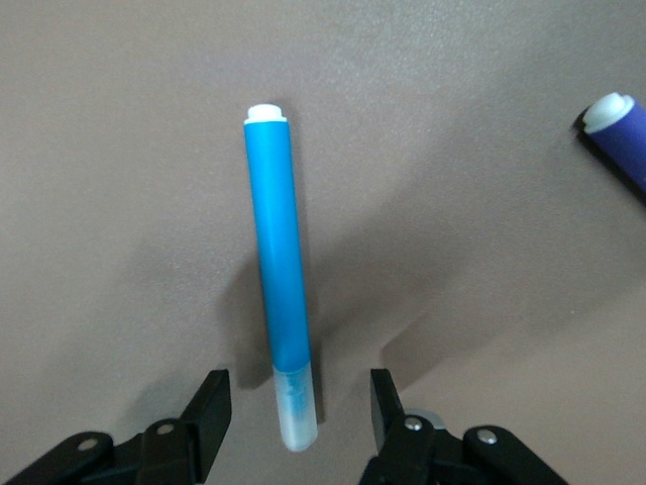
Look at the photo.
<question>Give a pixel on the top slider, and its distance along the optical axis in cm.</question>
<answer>Not in the image</answer>
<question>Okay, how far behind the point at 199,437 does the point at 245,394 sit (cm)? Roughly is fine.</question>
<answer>5 cm</answer>
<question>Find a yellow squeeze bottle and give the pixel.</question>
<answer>No yellow squeeze bottle visible</answer>
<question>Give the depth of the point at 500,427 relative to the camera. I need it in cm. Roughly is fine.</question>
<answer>11 cm</answer>
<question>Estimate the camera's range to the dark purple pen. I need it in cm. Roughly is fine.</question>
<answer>13 cm</answer>
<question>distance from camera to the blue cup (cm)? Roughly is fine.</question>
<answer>No blue cup in view</answer>
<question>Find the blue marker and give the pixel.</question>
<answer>278,254</answer>
